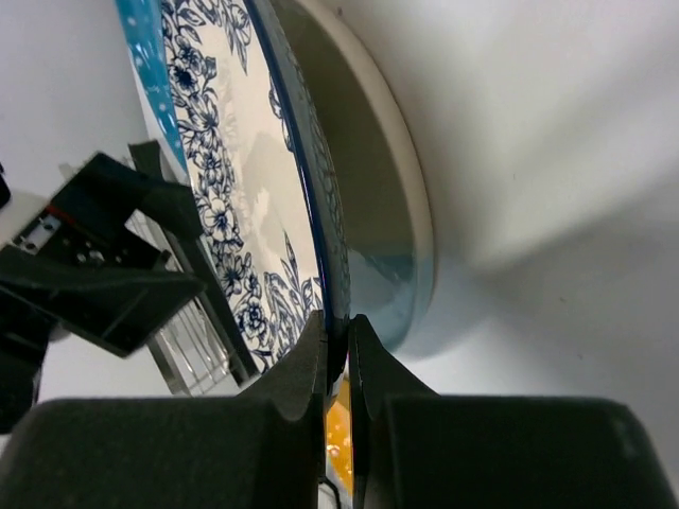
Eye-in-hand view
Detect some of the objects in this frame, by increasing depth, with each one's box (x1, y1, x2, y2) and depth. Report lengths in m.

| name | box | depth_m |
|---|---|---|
| white bowl | [273, 0, 434, 348] | 0.186 |
| blue plastic object | [116, 0, 187, 172] | 0.375 |

